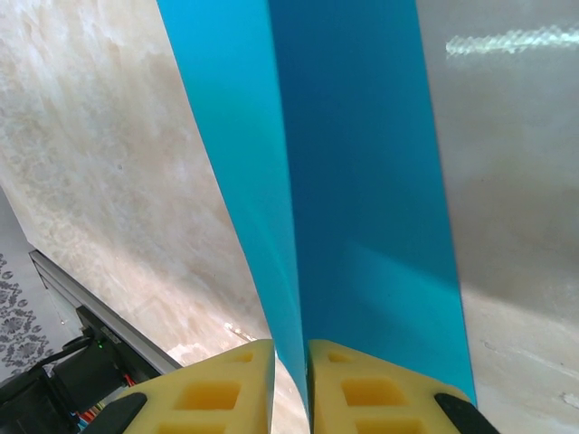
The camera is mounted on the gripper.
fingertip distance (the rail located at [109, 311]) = 368 mm
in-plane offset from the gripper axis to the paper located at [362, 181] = 21 mm to the right, 38 mm up
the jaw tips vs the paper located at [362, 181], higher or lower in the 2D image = lower
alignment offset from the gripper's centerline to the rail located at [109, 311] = 200 mm to the left, 190 mm down
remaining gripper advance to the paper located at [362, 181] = 30 mm
